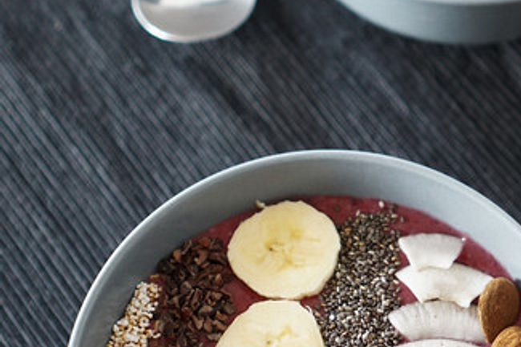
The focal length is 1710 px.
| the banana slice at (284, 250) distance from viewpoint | 47.1 centimetres |
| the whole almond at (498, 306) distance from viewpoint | 45.9 centimetres |
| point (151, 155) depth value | 49.6 centimetres |
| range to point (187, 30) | 51.0 centimetres |
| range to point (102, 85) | 50.4 centimetres |
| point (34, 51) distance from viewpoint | 50.9 centimetres |
